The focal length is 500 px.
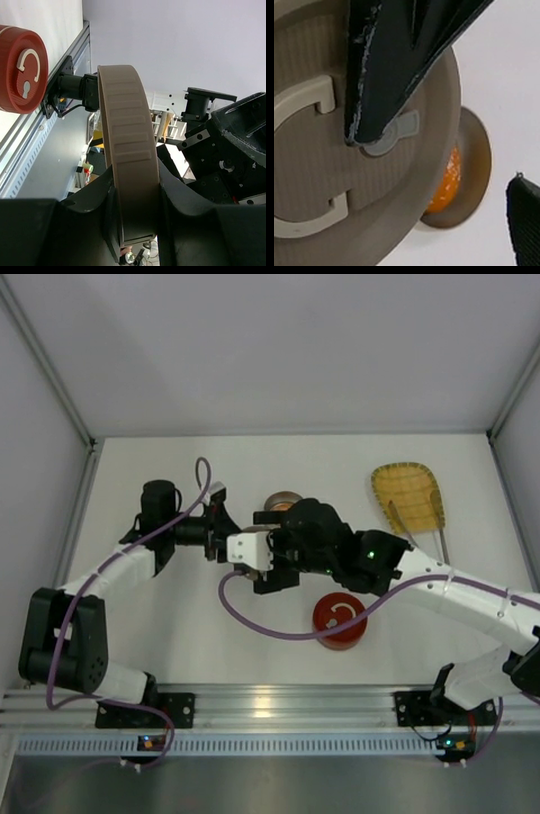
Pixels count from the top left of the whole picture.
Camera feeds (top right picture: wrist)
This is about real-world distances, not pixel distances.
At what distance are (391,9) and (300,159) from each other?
0.05 m

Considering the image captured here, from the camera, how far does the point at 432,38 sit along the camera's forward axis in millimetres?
158

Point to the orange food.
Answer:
(447,175)

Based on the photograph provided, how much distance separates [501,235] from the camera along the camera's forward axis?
0.56m

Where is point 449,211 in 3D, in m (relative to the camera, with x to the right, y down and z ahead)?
(0.037, 0.070, 0.450)

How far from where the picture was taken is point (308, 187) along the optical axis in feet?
0.51

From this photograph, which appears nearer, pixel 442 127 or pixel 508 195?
pixel 508 195

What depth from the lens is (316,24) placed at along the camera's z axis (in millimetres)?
138

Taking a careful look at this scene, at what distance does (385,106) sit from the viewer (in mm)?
151

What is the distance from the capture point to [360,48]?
137mm

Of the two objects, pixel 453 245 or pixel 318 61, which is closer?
pixel 318 61

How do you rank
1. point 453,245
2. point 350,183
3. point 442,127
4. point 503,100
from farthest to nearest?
point 503,100, point 453,245, point 442,127, point 350,183

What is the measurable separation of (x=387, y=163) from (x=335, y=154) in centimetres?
2.4

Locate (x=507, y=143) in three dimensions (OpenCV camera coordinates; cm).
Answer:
(11.0, 1.1, 55.8)

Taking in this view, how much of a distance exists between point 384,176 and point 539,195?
2.54 inches

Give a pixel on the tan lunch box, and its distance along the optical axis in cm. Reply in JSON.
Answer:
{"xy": [474, 168], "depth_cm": 46.5}

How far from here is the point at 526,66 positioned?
571 millimetres

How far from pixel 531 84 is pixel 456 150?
0.598ft

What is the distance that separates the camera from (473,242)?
1.742ft

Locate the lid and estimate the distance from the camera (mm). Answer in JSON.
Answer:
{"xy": [293, 200], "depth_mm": 152}
